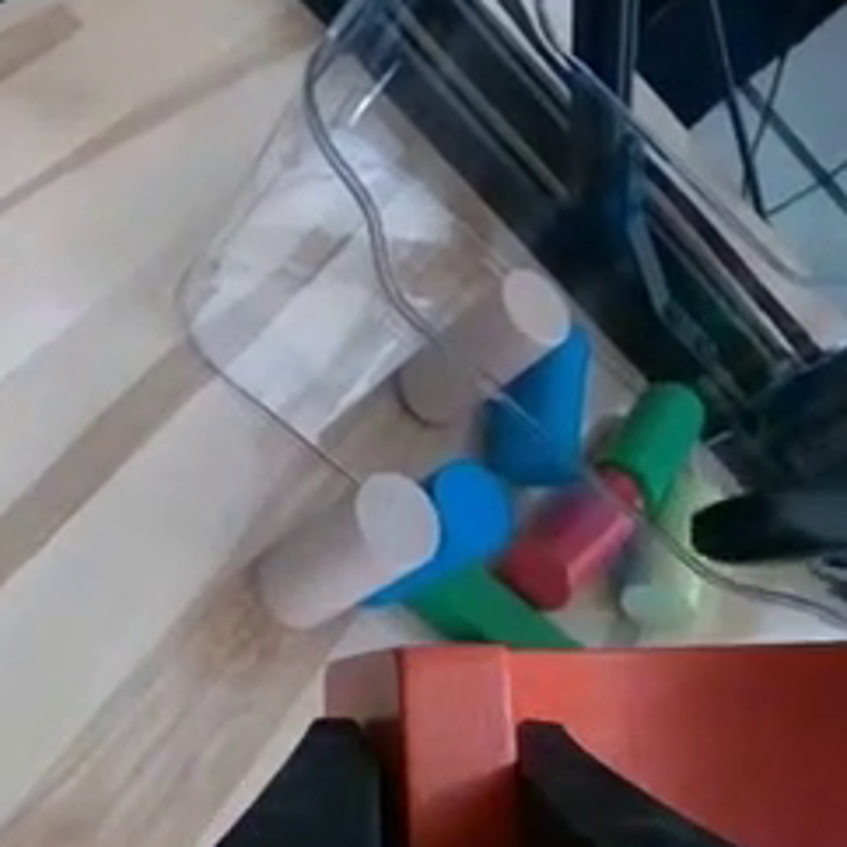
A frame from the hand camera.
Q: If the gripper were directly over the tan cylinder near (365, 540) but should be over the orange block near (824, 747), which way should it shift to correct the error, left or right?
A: right
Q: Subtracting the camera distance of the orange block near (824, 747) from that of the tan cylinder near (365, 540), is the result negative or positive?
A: positive
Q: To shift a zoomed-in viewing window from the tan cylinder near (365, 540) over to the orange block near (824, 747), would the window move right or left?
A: right
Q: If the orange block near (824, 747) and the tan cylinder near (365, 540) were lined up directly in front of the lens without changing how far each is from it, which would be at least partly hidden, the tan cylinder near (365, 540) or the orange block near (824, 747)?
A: the tan cylinder
